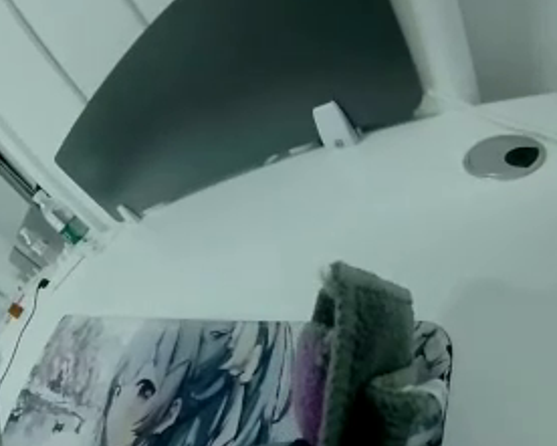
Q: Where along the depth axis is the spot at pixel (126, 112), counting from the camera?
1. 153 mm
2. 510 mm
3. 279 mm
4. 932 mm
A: 2. 510 mm
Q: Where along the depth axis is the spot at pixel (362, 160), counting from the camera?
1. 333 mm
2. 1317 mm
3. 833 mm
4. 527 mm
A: 1. 333 mm
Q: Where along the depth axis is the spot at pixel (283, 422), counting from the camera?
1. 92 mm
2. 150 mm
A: 2. 150 mm
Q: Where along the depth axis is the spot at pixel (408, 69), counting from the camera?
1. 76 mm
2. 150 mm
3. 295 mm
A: 3. 295 mm
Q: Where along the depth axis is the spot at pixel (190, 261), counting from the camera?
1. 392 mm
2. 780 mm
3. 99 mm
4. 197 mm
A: 1. 392 mm
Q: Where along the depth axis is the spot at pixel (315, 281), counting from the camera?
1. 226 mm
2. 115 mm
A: 1. 226 mm
